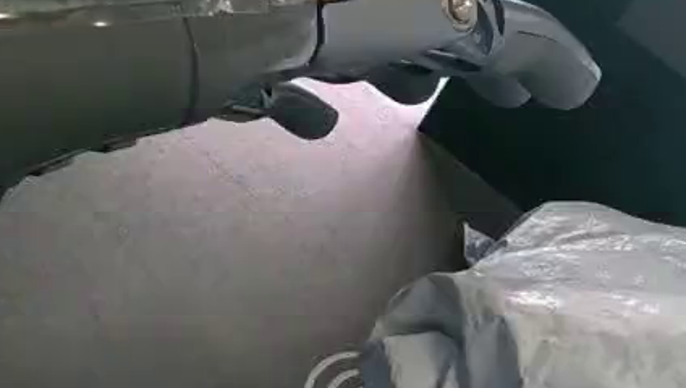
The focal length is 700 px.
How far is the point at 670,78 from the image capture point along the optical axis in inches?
10.59

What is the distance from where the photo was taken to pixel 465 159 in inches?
12.88

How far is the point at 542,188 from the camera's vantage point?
0.308m

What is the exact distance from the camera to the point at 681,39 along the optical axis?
0.263 meters

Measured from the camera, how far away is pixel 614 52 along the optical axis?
278 mm

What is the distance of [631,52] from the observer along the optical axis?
0.274 m

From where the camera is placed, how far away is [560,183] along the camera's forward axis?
11.95 inches

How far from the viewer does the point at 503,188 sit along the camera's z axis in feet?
1.048
